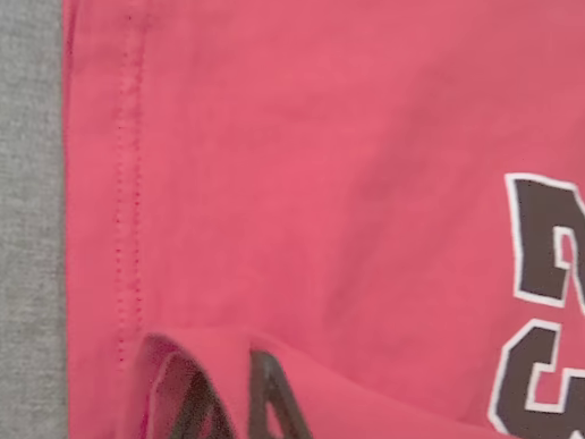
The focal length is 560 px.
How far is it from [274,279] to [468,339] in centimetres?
7.1

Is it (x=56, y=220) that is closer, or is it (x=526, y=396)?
(x=56, y=220)

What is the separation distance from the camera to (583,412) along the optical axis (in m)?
0.20

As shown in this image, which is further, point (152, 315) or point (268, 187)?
point (268, 187)

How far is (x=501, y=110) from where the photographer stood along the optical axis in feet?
0.68

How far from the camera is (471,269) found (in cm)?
18.3

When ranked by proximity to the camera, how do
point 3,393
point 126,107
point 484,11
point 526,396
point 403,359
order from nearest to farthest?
point 3,393, point 126,107, point 403,359, point 526,396, point 484,11

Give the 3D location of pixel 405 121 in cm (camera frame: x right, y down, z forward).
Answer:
(3.4, -2.9, 18.3)

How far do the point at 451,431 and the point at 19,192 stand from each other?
116mm

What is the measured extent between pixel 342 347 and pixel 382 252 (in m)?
0.03

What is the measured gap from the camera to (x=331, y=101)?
6.74 inches

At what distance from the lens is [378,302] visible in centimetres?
16.3

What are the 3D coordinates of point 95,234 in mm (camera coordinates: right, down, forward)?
(-46, 3, 127)

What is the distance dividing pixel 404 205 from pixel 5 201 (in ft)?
0.37

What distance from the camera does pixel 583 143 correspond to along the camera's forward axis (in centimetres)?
22.6

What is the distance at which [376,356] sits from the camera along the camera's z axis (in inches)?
6.24

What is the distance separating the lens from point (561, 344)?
0.20 meters

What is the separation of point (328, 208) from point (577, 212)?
0.358 ft

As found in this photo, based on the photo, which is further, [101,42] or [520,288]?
[520,288]

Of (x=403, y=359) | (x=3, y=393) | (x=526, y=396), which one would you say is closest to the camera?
(x=3, y=393)

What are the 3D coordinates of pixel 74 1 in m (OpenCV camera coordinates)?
(-0.053, -0.053, 0.140)

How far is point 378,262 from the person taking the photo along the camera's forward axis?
166mm

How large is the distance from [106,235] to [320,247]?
0.06 metres
